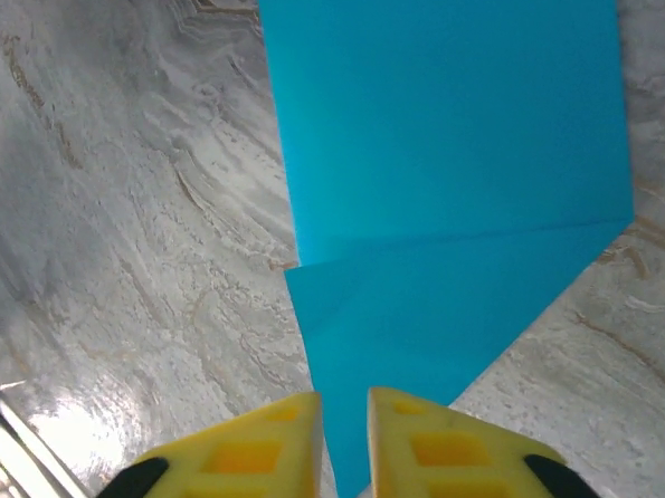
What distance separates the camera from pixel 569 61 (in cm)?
11.6

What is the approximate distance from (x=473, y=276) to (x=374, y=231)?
3.6cm

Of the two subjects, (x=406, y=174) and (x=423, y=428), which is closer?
(x=423, y=428)

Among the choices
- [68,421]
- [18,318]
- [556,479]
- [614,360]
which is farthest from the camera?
[18,318]

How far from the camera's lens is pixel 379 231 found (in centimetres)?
14.7

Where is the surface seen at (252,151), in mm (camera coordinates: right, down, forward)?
(-32, -39, 176)

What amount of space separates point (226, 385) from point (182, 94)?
0.427 feet

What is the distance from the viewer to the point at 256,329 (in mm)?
178

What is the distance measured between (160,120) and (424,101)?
0.128 metres

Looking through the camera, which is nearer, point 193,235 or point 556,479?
point 556,479

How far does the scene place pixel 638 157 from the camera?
110mm

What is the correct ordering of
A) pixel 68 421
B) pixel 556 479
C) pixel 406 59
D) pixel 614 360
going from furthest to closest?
pixel 68 421 > pixel 406 59 > pixel 614 360 > pixel 556 479

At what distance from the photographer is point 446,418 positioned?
0.246 ft

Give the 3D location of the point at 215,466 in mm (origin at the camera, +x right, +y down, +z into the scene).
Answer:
(-18, 34, 68)

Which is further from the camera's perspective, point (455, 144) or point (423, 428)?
point (455, 144)

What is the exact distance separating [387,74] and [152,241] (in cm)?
13.5

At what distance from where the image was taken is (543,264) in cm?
12.3

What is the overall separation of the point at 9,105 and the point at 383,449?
32.0 cm

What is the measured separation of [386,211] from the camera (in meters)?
0.146

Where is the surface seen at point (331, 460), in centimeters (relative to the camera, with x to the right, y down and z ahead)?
(0.0, 7.6, 15.6)

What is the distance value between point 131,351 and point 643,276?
21.7cm

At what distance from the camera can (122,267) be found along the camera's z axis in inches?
8.73

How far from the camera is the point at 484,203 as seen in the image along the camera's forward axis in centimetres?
13.0
